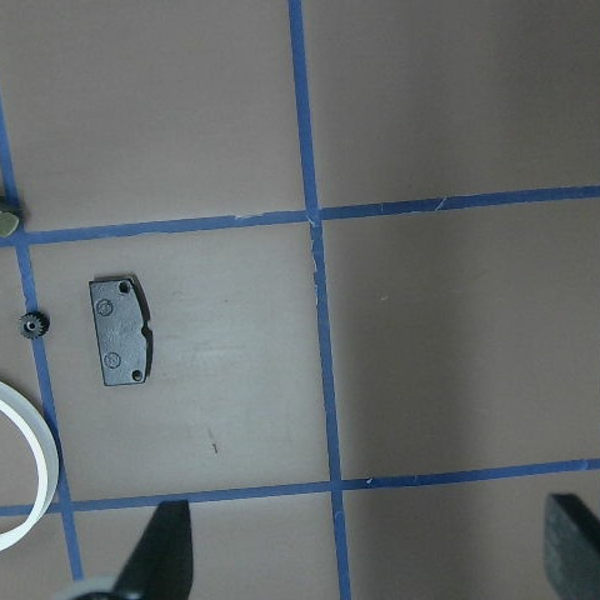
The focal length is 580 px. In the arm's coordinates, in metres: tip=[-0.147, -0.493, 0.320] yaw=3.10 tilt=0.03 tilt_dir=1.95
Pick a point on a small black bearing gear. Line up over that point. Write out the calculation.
Small black bearing gear: pixel (33, 324)
Where the gripper would land: (331, 315)
Offset right in the picture ~ -0.246 m
Offset up in the picture ~ 0.000 m
Picture right, in the arm's axes = (cos(yaw), sin(yaw)) = (cos(3.10), sin(3.10)) = (-0.999, 0.042)
Picture up, in the arm's axes = (-sin(yaw), cos(yaw)) = (-0.042, -0.999)
Move = offset right * picture right + offset up * picture up = -0.246 * (-0.999, 0.042) + 0.000 * (-0.042, -0.999) = (0.246, -0.010) m
Target = tip + move = (-0.147, -0.493) + (0.246, -0.010) = (0.099, -0.503) m
Length of the move = sqrt(0.246**2 + (-0.010)**2) = 0.246 m
Lined up already (within 0.02 m)? 0.246 >= 0.02, so no
